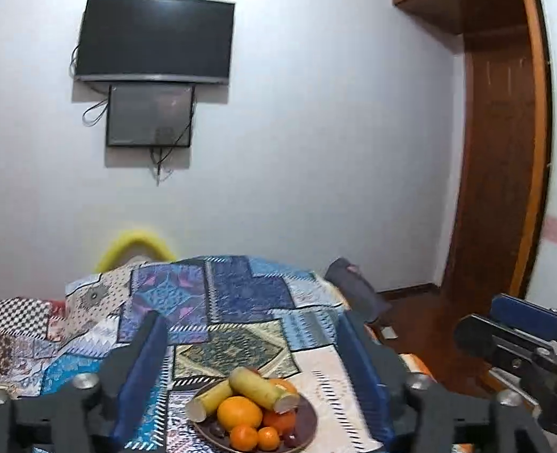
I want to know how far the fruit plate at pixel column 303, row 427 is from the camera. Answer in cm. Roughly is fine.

About 43 centimetres.

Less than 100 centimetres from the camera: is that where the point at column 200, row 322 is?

Yes.

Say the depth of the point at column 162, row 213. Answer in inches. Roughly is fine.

60 inches or so.

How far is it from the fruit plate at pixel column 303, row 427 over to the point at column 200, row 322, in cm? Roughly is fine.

I get 36 centimetres.

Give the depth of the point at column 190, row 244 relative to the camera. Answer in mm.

It's 1614 millimetres away.

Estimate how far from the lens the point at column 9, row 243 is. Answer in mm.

Estimated at 1225 millimetres.

